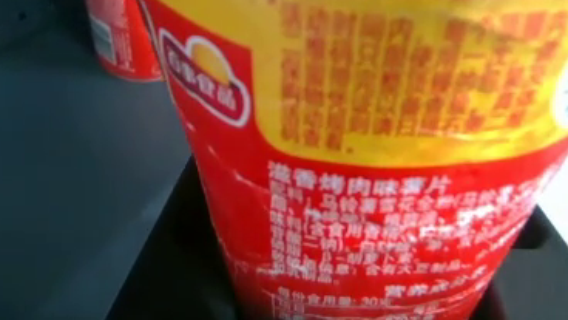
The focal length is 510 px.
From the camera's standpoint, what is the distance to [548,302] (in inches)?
2.94

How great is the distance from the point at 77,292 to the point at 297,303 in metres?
0.197

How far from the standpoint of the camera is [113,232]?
0.259m

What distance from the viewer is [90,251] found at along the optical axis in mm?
252

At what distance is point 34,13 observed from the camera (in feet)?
1.042

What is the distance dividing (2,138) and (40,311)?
103 millimetres

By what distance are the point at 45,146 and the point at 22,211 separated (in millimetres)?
41

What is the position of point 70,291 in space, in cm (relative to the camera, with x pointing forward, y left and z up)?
(23.9, 9.8, -6.0)

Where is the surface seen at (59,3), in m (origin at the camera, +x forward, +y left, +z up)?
(0.331, 0.150, 0.104)

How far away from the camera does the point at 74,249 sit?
25.0 cm

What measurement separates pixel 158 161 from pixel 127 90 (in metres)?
0.058

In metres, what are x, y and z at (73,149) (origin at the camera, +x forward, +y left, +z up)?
(0.283, 0.117, 0.006)

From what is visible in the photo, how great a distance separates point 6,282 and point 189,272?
0.634ft

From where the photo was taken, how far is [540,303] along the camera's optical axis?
74mm

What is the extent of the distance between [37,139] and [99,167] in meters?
0.038

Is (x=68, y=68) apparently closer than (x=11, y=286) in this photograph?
No

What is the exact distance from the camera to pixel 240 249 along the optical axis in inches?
2.77

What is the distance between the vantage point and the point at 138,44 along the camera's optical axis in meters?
0.298

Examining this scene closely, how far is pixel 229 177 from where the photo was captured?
6.0cm
